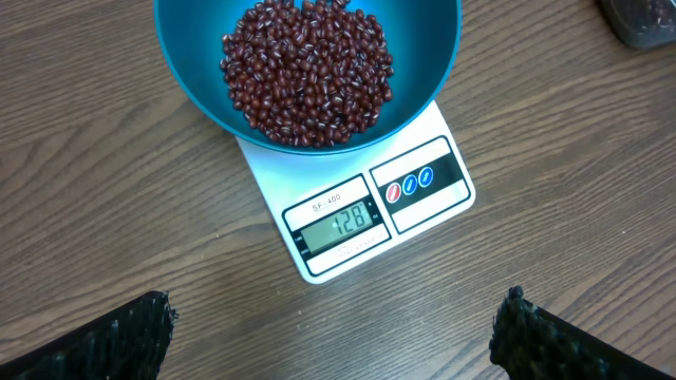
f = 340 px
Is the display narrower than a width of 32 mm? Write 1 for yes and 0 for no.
1
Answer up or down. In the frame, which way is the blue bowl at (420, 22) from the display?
up
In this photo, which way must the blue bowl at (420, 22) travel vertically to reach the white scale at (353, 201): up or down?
down
